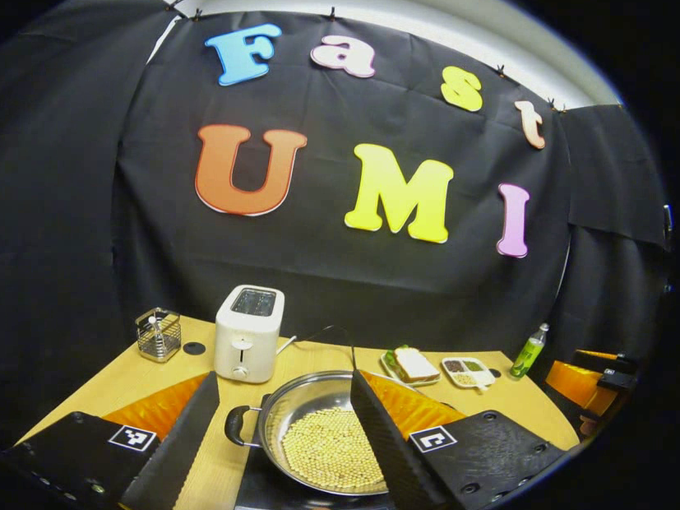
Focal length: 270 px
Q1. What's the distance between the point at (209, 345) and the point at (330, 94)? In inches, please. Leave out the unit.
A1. 35.4

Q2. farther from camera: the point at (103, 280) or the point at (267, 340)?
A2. point at (103, 280)

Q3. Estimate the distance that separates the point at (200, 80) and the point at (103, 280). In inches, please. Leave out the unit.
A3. 31.8

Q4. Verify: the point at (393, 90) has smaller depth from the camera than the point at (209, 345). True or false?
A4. False

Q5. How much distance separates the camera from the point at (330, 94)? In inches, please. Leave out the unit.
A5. 27.8

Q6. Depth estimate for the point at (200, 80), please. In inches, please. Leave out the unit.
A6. 23.2

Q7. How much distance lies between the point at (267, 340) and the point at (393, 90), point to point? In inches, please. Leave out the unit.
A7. 36.5

